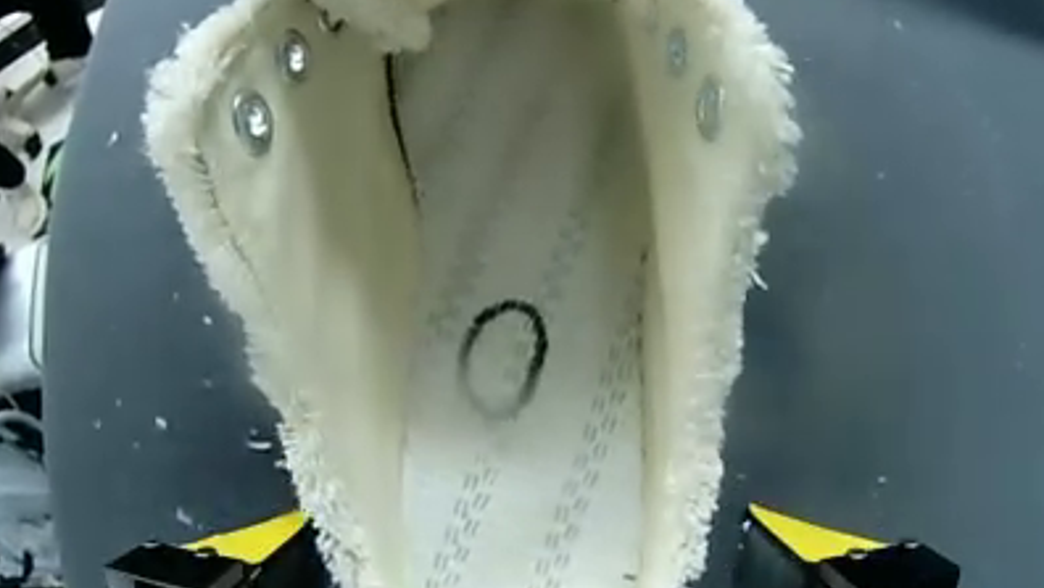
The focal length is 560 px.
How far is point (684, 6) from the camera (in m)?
0.08
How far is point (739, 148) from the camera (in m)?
0.07
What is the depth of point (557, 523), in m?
0.13
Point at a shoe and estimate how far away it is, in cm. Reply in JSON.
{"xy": [520, 154], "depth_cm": 16.3}
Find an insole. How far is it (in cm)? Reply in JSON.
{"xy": [520, 478], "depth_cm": 13.7}
